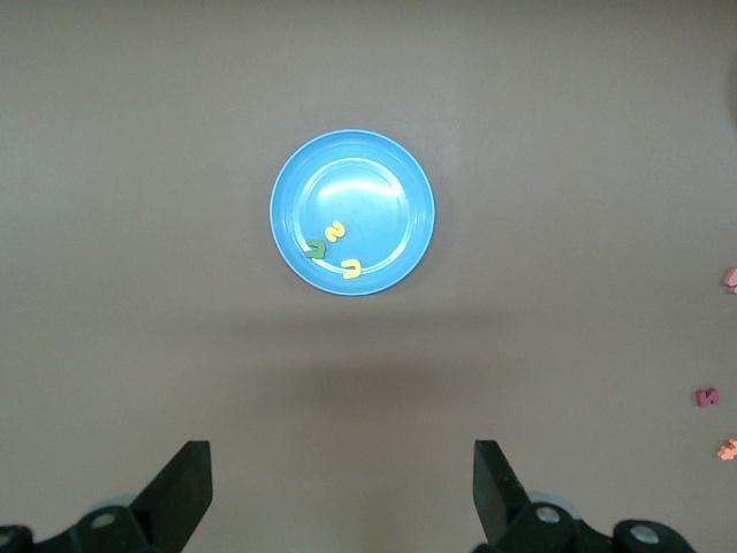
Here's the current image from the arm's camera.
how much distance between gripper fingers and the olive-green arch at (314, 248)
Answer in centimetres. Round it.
41 cm away.

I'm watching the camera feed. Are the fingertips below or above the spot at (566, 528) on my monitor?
The fingertips appear above the spot at (566, 528) in the image.

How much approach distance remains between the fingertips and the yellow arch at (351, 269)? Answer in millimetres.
Looks like 400 mm.

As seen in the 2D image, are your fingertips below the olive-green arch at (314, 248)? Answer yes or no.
Yes.

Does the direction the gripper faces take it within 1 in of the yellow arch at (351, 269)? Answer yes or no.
No

